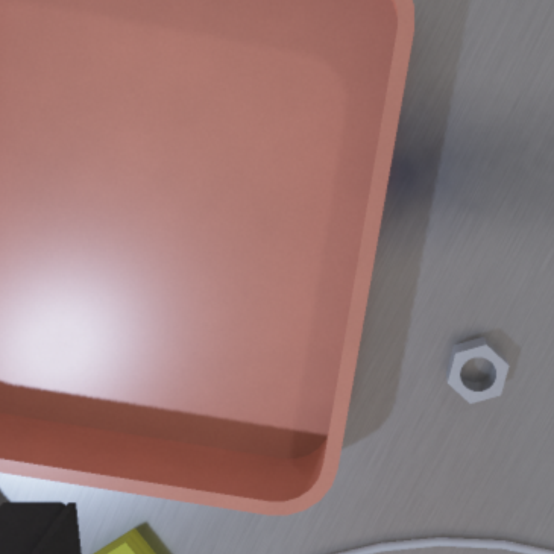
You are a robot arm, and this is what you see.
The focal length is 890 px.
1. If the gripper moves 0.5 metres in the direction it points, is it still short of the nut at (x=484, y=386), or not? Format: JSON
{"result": false}
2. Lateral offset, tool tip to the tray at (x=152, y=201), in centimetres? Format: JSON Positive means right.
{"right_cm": -8.3}
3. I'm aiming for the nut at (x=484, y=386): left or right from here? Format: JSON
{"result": "right"}
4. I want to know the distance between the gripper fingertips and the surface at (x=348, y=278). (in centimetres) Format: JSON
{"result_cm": 19.9}
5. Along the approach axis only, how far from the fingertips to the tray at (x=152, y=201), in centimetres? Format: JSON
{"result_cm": 19.8}
